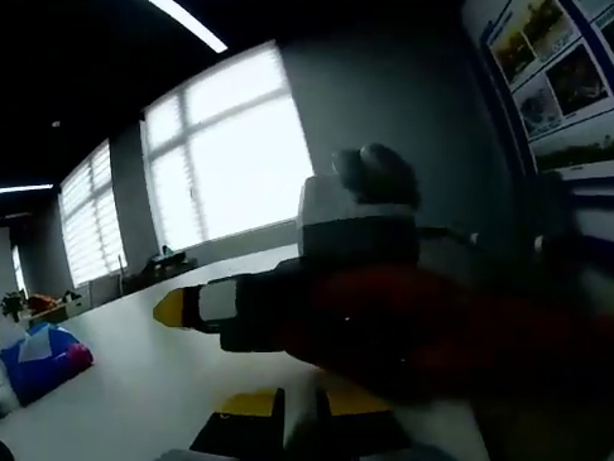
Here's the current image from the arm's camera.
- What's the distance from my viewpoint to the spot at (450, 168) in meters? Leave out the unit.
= 1.77
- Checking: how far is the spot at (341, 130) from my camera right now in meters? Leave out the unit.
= 1.96
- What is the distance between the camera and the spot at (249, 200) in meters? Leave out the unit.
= 2.25
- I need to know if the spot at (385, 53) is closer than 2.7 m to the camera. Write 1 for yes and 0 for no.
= 1
